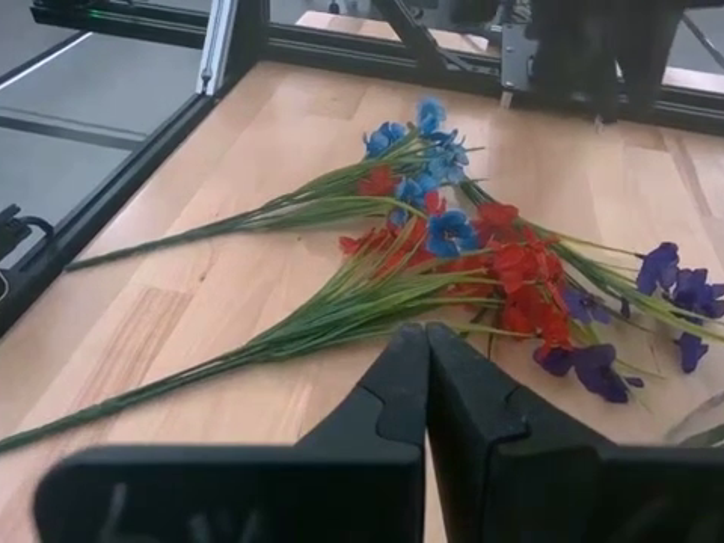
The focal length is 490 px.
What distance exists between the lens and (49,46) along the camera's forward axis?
2388 millimetres

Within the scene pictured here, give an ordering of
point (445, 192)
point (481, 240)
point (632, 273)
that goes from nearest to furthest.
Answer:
point (481, 240)
point (632, 273)
point (445, 192)

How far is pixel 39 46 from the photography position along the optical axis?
7.809ft

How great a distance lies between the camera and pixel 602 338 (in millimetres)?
316

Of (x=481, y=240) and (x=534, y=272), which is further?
(x=481, y=240)

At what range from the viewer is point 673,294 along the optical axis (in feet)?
1.03

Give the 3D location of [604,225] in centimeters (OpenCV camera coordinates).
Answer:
(20.2, -3.8, 40.2)

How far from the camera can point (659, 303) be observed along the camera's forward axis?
30.5 centimetres

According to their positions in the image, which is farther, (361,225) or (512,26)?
(512,26)

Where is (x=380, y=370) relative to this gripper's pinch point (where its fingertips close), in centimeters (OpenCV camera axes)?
(-1.0, -0.1, -2.8)

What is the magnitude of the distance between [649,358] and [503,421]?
0.975ft

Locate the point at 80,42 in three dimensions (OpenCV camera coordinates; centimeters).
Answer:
(-139.9, -113.7, 244.0)

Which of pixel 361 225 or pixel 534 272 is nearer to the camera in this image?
pixel 534 272

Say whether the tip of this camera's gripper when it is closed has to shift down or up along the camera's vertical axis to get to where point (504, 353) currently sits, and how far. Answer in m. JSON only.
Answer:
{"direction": "down", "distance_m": 0.034}

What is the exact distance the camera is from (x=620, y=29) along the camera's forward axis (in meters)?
0.27

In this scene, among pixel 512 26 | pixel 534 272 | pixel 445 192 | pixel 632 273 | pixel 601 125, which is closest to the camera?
pixel 534 272

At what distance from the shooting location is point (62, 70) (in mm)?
2229

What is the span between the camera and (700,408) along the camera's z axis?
0.760 feet

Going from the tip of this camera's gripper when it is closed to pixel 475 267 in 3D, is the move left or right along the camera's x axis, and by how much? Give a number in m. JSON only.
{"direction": "right", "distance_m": 0.057}

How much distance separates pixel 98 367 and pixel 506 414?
27.7 cm

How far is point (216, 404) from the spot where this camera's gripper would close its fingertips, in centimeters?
19.2

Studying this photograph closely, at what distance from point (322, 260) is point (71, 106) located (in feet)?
7.02

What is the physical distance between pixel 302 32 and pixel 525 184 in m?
0.35

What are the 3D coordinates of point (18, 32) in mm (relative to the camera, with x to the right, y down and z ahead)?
(-1722, -1200, 2467)

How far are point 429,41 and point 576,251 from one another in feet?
1.03

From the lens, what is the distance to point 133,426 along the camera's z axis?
258 millimetres

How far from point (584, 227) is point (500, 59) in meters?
0.28
